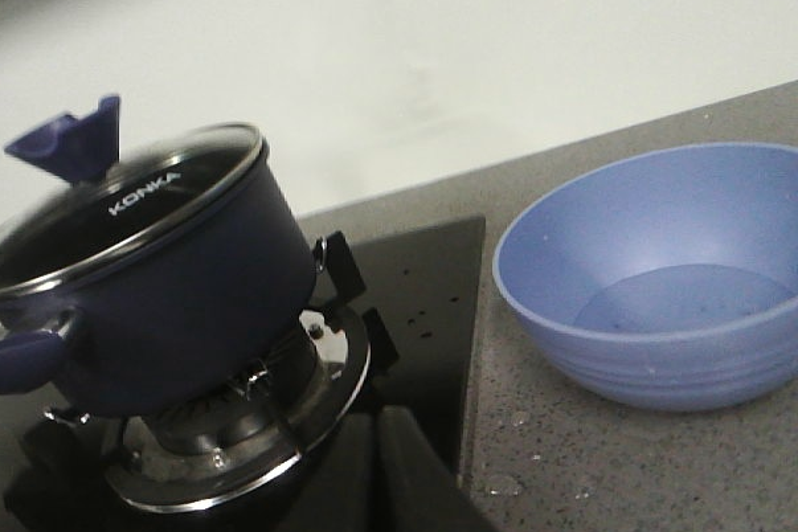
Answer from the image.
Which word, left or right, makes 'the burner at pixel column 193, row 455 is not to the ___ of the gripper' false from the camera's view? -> Left.
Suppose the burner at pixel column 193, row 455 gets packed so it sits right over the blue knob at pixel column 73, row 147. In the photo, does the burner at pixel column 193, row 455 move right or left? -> Left.
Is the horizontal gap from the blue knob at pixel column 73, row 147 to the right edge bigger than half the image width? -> Yes.
